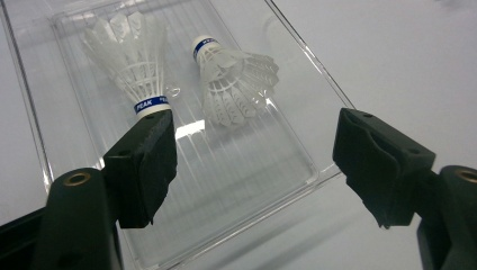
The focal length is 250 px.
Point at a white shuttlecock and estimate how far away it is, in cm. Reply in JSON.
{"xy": [239, 79], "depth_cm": 21.4}
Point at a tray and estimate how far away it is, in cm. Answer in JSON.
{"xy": [252, 165], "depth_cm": 19.9}
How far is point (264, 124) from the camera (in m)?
0.214
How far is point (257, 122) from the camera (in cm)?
21.4
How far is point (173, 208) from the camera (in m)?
0.180
